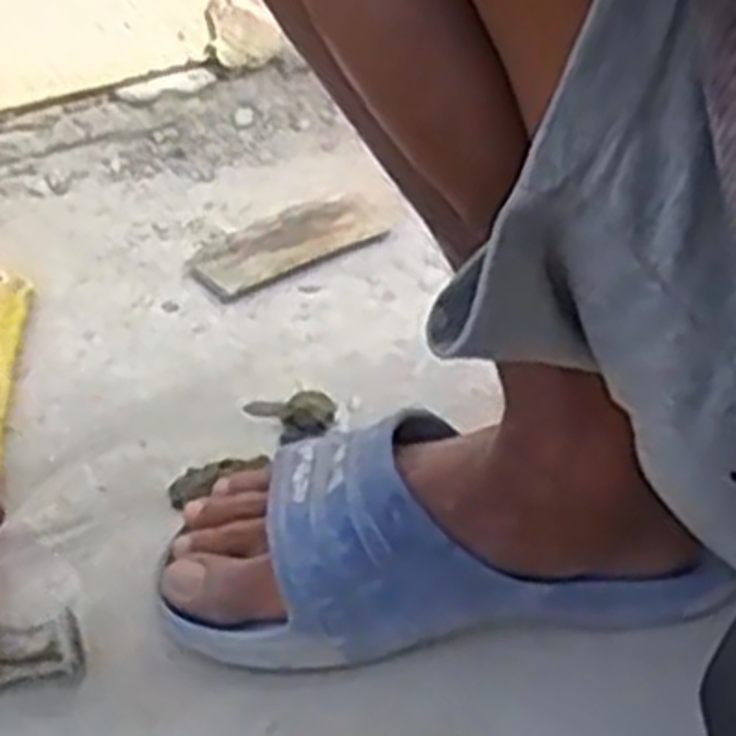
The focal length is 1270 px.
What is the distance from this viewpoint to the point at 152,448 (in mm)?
650

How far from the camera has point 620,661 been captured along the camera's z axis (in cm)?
55.5

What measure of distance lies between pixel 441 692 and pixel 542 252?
9.59 inches

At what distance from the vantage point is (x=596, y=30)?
0.330 m

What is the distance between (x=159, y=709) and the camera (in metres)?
0.534

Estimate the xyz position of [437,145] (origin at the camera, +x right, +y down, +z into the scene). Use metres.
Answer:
(0.020, -0.063, 0.368)

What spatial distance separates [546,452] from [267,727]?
168 millimetres

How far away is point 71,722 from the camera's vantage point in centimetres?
52.2

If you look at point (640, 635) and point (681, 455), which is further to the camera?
point (640, 635)

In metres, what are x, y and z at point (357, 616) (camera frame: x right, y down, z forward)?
(-0.004, 0.106, 0.535)

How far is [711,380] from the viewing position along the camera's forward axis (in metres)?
0.403

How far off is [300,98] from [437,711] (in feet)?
1.530

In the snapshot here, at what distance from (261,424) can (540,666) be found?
19.7cm

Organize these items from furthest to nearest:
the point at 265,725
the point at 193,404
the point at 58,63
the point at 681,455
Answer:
the point at 58,63
the point at 193,404
the point at 265,725
the point at 681,455

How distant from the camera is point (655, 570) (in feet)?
1.844

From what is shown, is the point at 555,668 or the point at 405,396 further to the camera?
the point at 405,396

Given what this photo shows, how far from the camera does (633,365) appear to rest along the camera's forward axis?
41.0cm

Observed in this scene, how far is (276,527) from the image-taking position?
1.809 feet

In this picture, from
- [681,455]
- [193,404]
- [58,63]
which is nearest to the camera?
[681,455]

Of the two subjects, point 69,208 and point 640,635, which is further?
point 69,208

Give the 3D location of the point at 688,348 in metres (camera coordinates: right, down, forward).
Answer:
(0.097, -0.005, 0.390)

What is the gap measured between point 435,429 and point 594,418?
0.373ft

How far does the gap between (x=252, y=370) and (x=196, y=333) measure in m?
0.048
